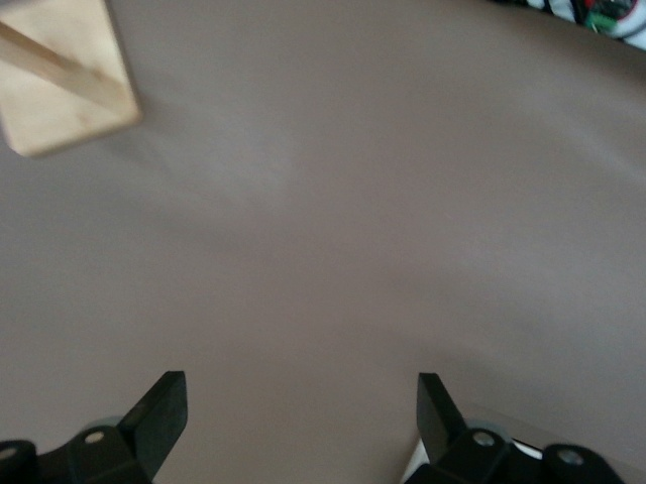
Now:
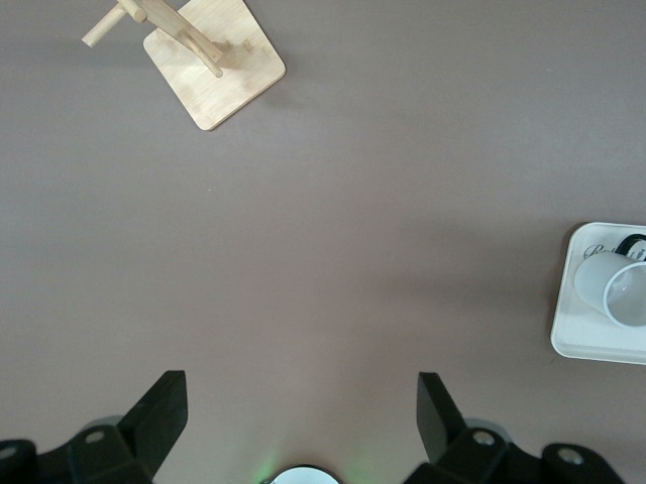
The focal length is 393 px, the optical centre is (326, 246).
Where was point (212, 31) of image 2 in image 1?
[58, 41]
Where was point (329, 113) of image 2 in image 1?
[175, 183]
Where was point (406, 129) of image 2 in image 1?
[261, 232]
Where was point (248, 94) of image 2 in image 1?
[84, 129]
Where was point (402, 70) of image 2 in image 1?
[276, 160]
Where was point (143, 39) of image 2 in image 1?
out of view
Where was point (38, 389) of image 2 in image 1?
out of view
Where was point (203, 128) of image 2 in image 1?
[17, 151]
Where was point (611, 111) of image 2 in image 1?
[512, 290]
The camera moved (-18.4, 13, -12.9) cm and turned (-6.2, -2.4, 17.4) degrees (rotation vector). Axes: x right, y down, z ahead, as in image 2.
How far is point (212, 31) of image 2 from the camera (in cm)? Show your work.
Match in image 1: (58, 41)
Lens distortion: small
With the camera's turn undone = (58, 41) rotated by (6.2, 2.4, -17.4) degrees = (12, 83)
Disparity in x = 12 - 212 = -200 px
Pixels from centre = 12 - 326 = -314 px
Depth = (focal length * move right - pixels from centre * move ahead) / disparity = (393 * (-18.4) - (-314) * (-12.9)) / (-200) = (-7231.2 - 4050.6) / (-200) = -11281.8 / (-200) = 56.4 cm
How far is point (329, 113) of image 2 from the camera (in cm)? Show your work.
Match in image 1: (175, 183)
Lens distortion: small
With the camera's turn undone = (175, 183) rotated by (6.2, 2.4, -17.4) degrees = (173, 187)
Disparity in x = 173 - 329 = -156 px
Pixels from centre = 173 - 326 = -153 px
Depth = (focal length * move right - pixels from centre * move ahead) / disparity = (393 * (-18.4) - (-153) * (-12.9)) / (-156) = (-7231.2 - 1973.7) / (-156) = -9204.9 / (-156) = 59.0 cm
